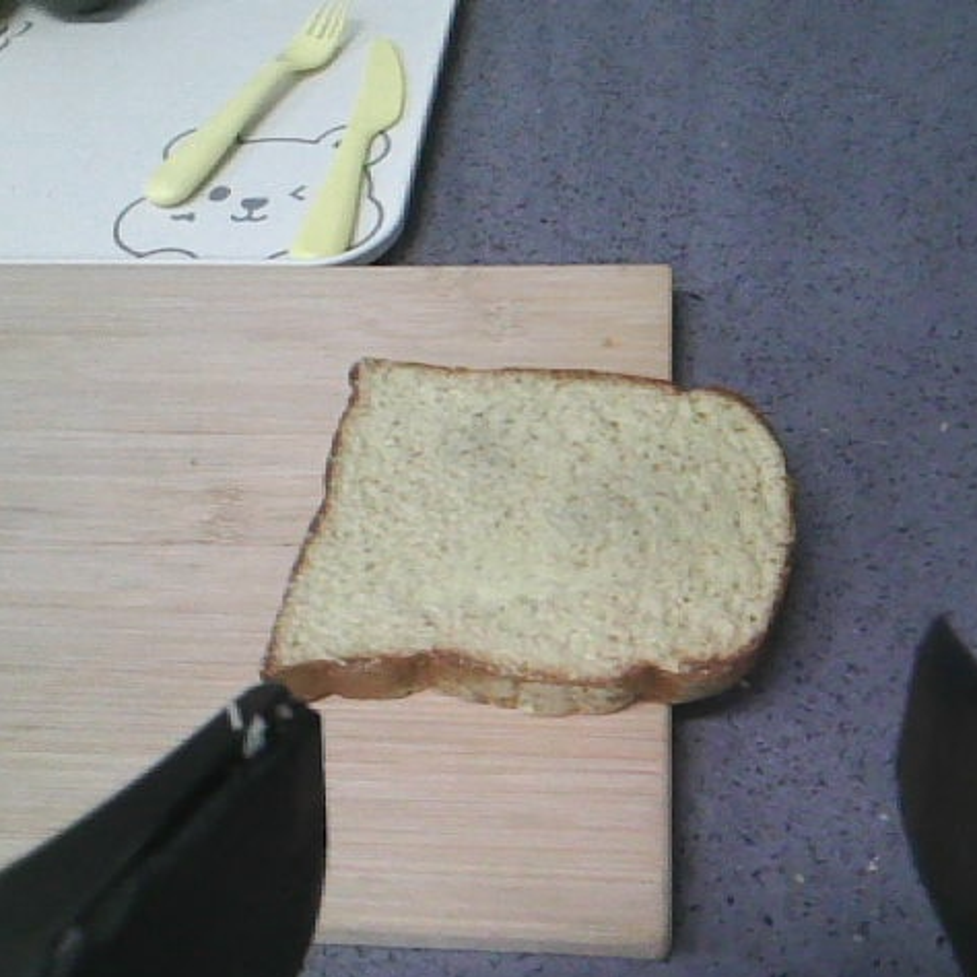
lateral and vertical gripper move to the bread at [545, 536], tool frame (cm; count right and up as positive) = -1.5, -4.8
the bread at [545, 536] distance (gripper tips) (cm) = 17.4
